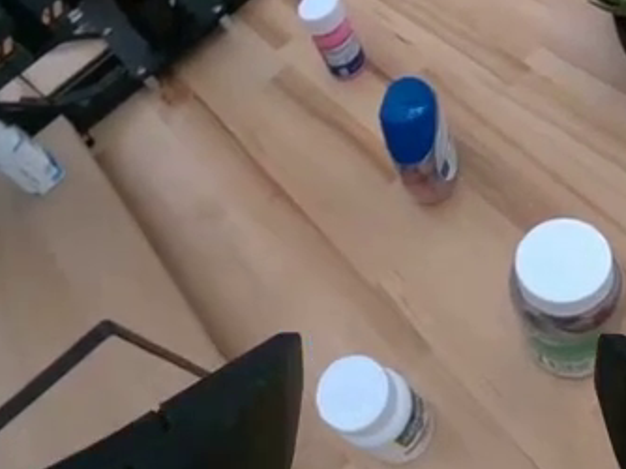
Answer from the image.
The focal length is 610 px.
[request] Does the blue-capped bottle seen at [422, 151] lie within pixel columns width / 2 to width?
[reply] yes
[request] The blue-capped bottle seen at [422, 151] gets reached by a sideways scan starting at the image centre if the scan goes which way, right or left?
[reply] right
